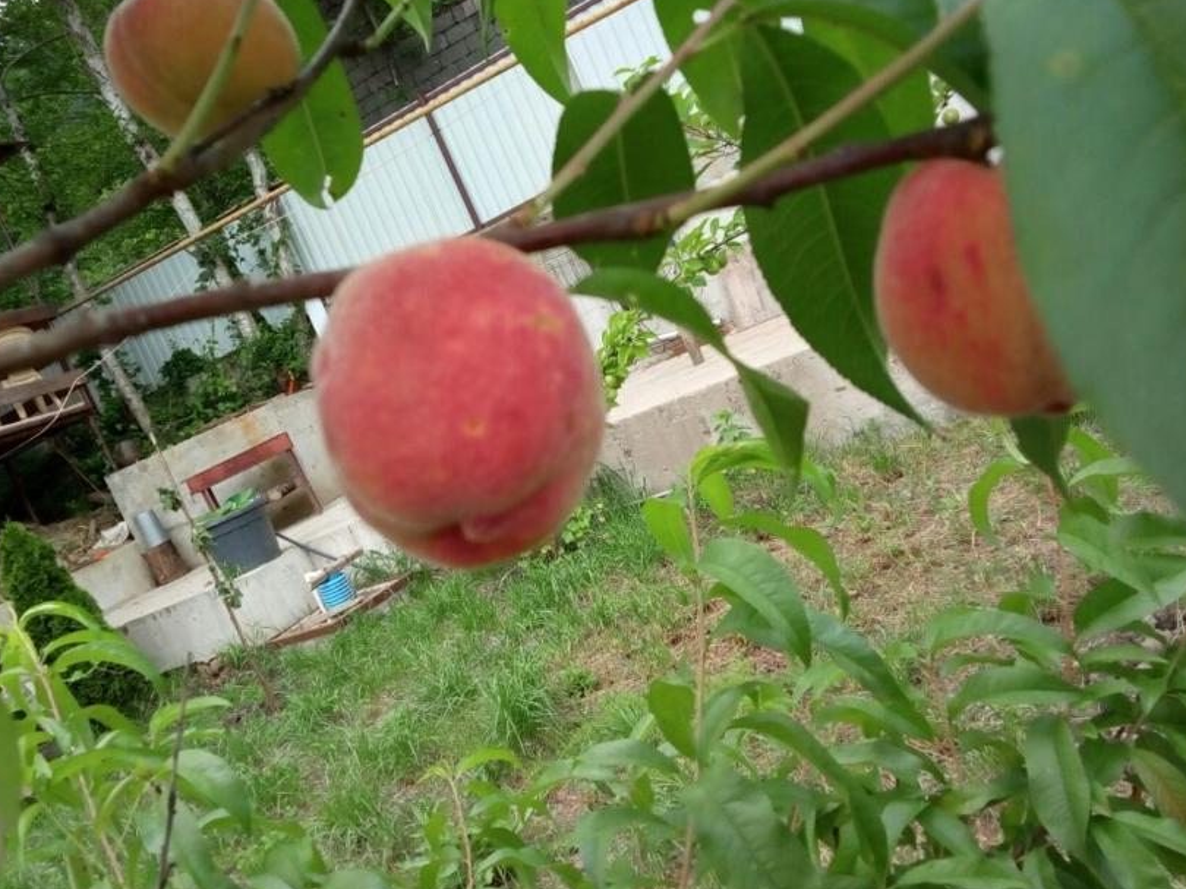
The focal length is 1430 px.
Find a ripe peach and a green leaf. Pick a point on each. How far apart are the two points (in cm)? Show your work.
Ripe peach: pixel (460, 402), depth ≈ 31.4 cm
Green leaf: pixel (820, 217), depth ≈ 34.8 cm
Difference across the image ≈ 9.7 cm
Depth difference = 34.8 − 31.4 = 3.4 cm
Total distance = √(difference across the image² + depth difference²) = √(9.7² + 3.4²) = 10.3 cm
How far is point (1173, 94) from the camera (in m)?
0.287
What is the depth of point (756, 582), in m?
0.460
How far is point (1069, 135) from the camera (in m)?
0.286
